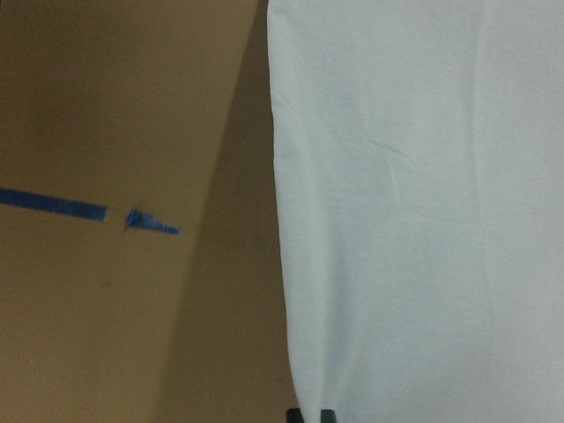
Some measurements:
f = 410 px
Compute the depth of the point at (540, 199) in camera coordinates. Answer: 27.1 cm
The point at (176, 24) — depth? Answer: 26.1 cm
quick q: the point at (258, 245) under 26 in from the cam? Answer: yes
